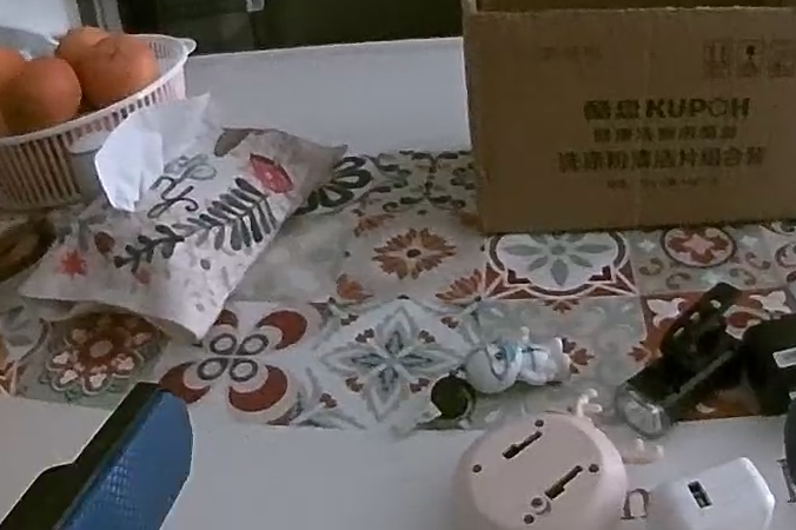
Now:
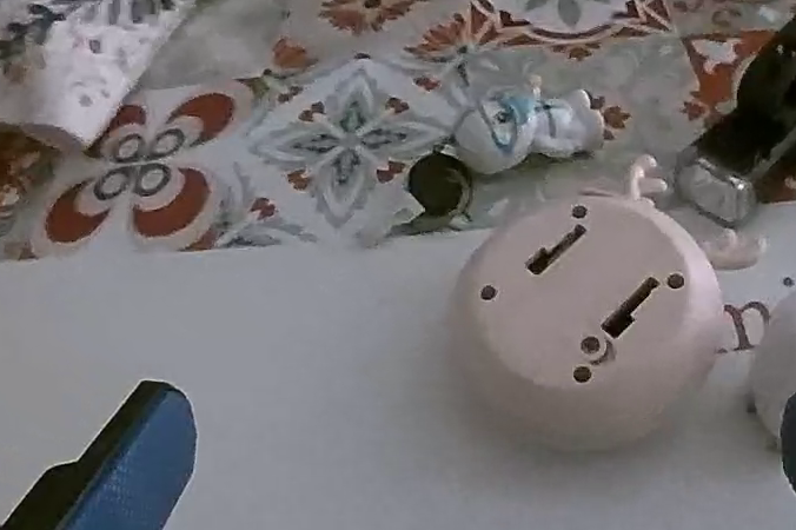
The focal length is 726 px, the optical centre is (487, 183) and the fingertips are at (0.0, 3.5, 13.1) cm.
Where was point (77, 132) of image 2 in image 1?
[193, 330]
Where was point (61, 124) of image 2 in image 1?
[182, 322]
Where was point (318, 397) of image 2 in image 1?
[359, 529]
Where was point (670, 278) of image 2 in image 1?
[590, 467]
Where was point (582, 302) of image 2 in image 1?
[534, 477]
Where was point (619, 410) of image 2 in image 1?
out of view
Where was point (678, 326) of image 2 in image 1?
[593, 497]
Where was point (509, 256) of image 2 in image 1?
[493, 447]
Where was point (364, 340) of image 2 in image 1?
[393, 496]
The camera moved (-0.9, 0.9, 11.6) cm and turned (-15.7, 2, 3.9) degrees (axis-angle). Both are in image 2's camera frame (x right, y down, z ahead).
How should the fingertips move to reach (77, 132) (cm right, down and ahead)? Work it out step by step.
Match in image 1: (193, 330)
Lens distortion: too large to triangulate
Depth ≈ 24.7 cm
Right of the camera ≈ -15.8 cm
Down from the camera ≈ -2.0 cm
From the fingertips = (right, down, depth) - fingertips = (-15.8, -2.0, 24.7) - (0.0, 3.5, 13.1) = (-15.8, -5.5, 11.6) cm
Would closing now pinch that exact spot? no
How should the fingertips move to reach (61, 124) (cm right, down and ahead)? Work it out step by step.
Match in image 1: (182, 322)
Lens distortion: too large to triangulate
Depth ≈ 24.4 cm
Right of the camera ≈ -16.4 cm
Down from the camera ≈ -2.3 cm
From the fingertips = (right, down, depth) - fingertips = (-16.4, -2.3, 24.4) - (0.0, 3.5, 13.1) = (-16.4, -5.8, 11.3) cm
Would closing now pinch that exact spot? no
